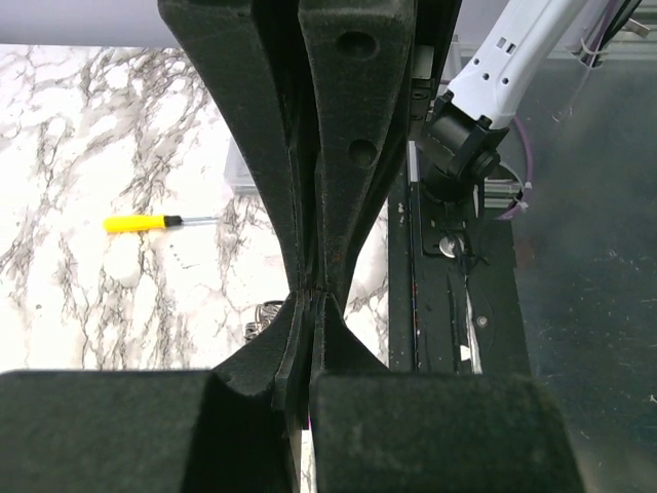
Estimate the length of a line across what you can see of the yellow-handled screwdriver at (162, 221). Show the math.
Real size: about 14.3 cm
Edge pixels: (103, 225), (217, 218)
Apparent size = sqrt((217 - 103)^2 + (225 - 218)^2) = 114 px
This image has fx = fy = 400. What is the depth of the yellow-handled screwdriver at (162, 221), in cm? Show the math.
Depth = focal length * real size / apparent size = 400 * 14.3 / 114 = 50.2 cm
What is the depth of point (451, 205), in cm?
51.7
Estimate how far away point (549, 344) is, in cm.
44.9
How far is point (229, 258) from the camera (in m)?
0.499
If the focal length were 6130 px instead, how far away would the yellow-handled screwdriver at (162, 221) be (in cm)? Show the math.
Depth = focal length * real size / apparent size = 6130 * 14.3 / 114 = 768.9 cm
